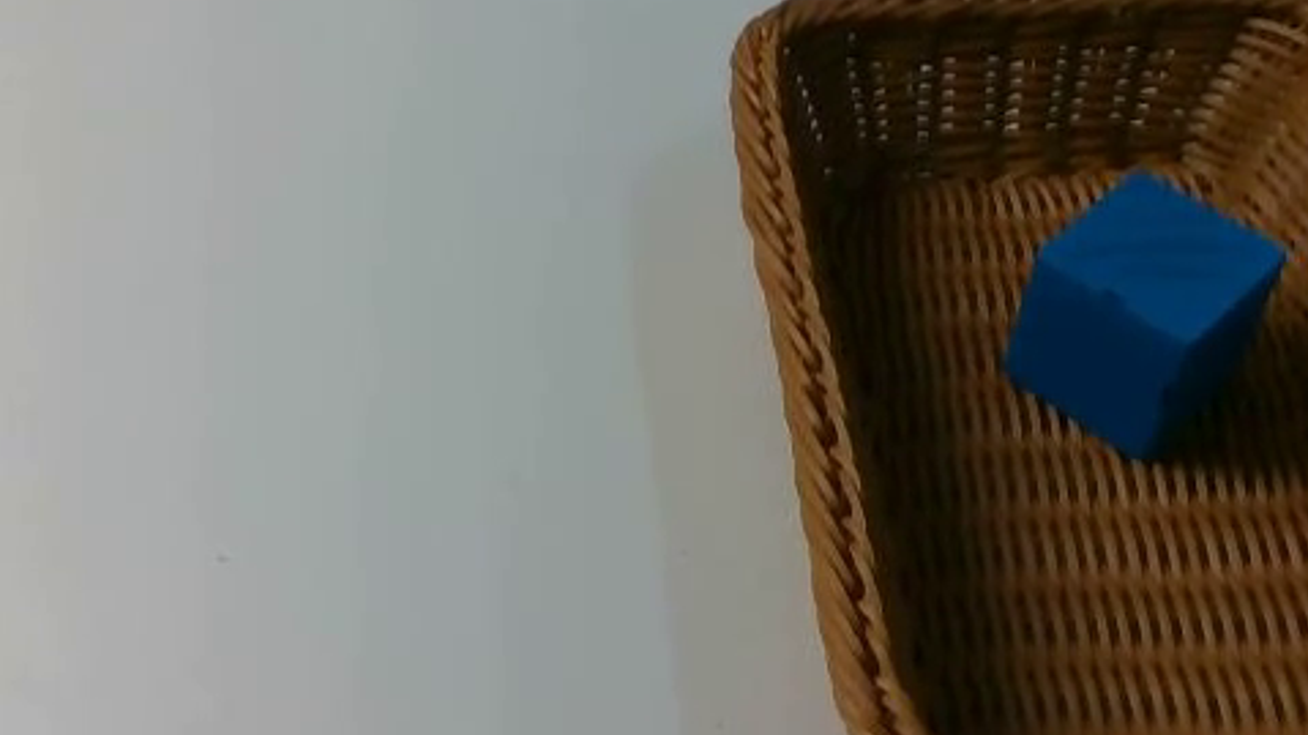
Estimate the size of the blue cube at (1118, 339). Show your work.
Physical span ≈ 6.9 cm
Endpoints: (1070, 414), (1206, 206)
Span in pixels = √((1206 - 1070)² + (414 - 206)²) = 249 px
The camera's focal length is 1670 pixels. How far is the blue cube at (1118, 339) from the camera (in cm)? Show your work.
Distance from the camera = focal length · physical span / span in pixels = 1670 · 6.9 / 249 = 46.3 cm
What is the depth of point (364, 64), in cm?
64.2
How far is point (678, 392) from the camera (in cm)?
52.8
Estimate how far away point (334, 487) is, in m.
0.507
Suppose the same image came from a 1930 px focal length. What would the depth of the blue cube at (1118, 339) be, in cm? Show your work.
Distance from the camera = focal length · physical span / span in pixels = 1930 · 6.9 / 249 = 53.5 cm
